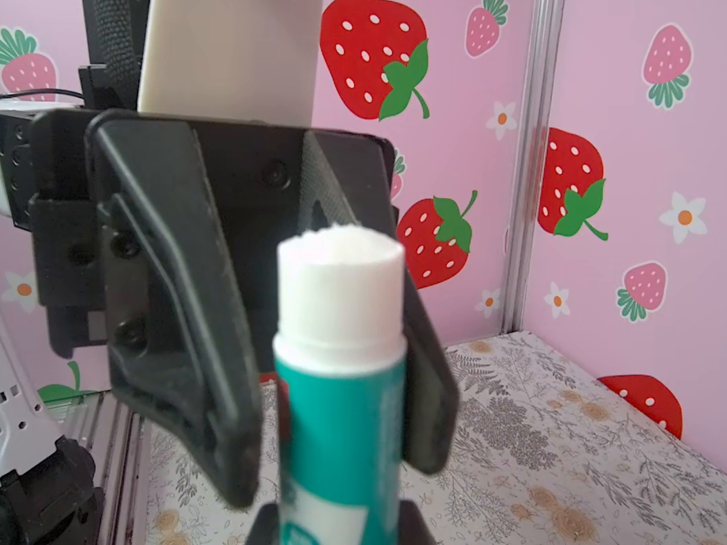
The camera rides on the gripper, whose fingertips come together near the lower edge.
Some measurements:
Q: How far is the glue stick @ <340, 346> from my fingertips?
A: 5.0 centimeters
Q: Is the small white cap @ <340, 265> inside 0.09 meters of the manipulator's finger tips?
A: Yep
